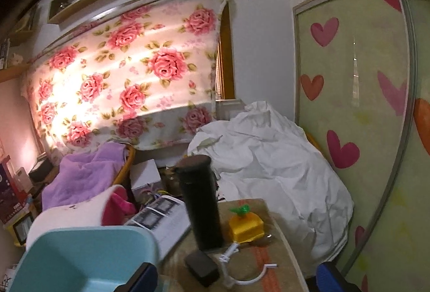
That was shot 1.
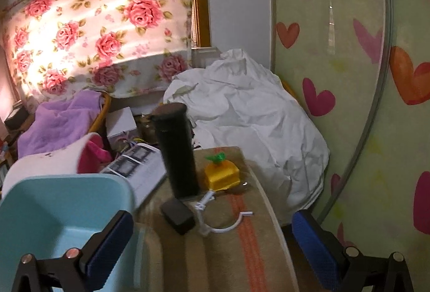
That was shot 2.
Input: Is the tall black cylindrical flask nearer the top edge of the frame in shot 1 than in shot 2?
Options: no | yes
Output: no
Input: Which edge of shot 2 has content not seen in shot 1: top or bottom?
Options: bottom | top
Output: bottom
